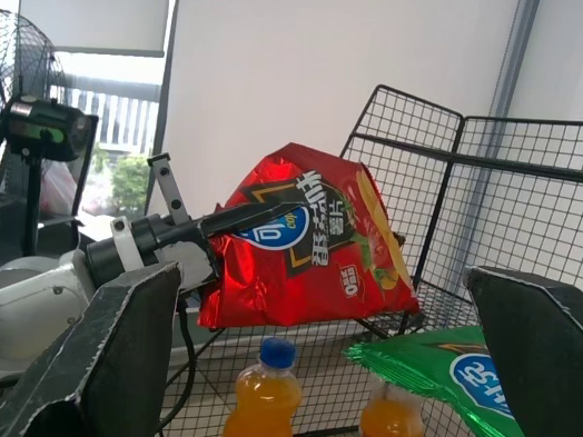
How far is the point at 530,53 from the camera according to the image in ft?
2.746

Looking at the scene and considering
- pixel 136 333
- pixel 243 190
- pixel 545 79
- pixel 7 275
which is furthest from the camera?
pixel 545 79

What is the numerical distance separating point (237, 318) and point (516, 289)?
7.86 inches

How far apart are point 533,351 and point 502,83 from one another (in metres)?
0.901

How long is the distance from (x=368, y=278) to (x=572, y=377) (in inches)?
10.24

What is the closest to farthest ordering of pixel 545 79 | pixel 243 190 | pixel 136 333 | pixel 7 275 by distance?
1. pixel 136 333
2. pixel 7 275
3. pixel 243 190
4. pixel 545 79

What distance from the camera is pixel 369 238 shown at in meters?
0.338

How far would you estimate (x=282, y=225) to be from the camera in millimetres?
292

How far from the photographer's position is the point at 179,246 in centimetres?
25.6

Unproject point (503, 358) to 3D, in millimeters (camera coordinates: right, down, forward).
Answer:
(43, 28, 87)

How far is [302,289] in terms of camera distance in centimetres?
28.7

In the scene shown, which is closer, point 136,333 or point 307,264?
point 136,333

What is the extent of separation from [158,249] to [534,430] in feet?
0.705

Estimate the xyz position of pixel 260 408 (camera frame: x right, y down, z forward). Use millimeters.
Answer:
(-24, 151, 344)

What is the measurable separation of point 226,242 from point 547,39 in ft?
2.681

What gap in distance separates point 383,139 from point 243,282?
243mm

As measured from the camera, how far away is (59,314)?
23.9cm

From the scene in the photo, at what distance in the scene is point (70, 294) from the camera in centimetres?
24.0

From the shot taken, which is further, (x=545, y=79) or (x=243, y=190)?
(x=545, y=79)

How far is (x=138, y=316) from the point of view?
2.94 inches

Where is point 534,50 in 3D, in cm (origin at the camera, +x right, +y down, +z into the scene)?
(45.9, -31.7, 83.1)

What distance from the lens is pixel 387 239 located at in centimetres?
35.1

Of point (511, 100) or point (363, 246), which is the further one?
point (511, 100)
